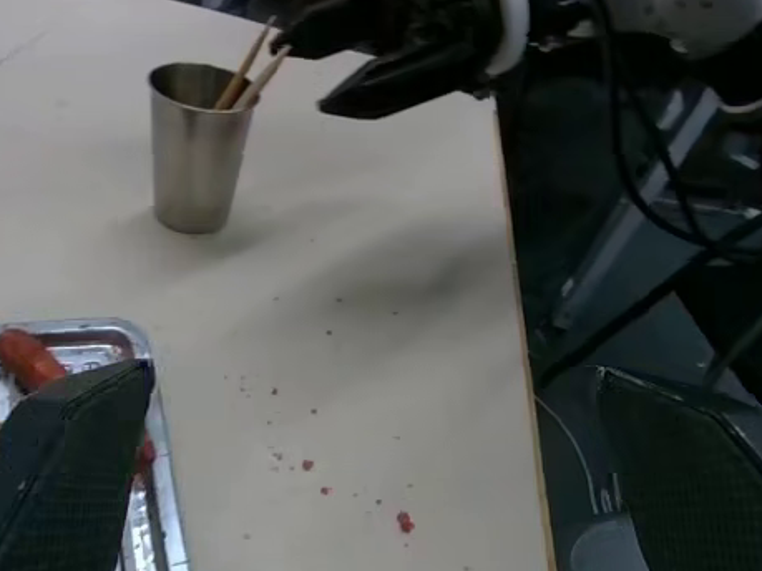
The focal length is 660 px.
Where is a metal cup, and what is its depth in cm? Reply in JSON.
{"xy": [200, 141], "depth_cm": 36.3}
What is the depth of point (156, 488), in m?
0.26
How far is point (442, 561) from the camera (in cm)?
27.7
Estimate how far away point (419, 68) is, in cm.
31.2
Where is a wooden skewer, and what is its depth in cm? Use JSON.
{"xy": [224, 103], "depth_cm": 36.4}
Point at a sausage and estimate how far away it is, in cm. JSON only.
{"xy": [22, 352], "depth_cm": 28.4}
